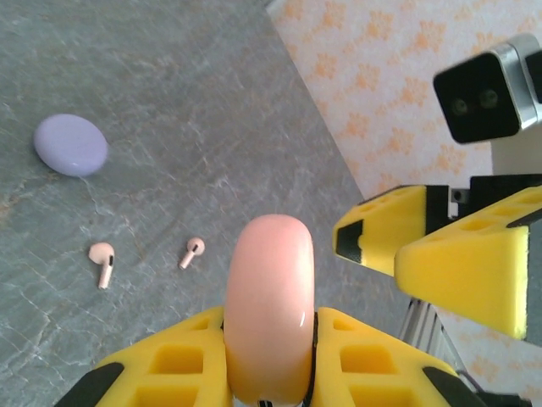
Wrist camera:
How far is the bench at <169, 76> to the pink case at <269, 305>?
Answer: 14.6 inches
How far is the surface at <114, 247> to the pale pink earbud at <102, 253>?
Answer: 0.8 inches
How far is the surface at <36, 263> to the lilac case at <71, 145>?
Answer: 3.4 inches
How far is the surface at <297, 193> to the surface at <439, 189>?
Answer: 11.8 inches
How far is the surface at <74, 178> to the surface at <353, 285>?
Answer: 15.6 inches
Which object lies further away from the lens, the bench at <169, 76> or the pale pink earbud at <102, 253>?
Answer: the bench
